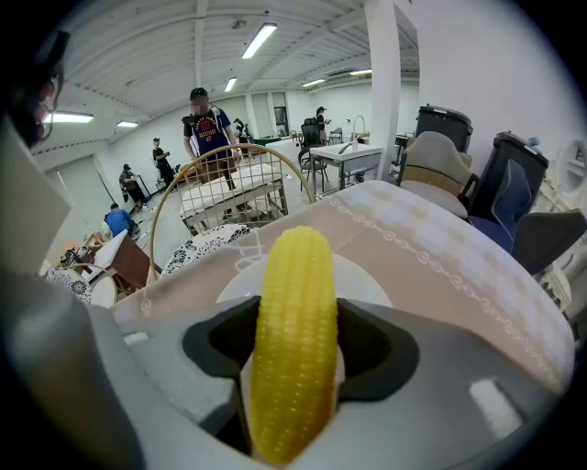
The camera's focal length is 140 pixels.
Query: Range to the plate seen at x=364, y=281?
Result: 4.3 inches
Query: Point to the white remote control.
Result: I don't see a white remote control.
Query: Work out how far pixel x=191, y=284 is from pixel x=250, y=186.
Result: 30.8 inches
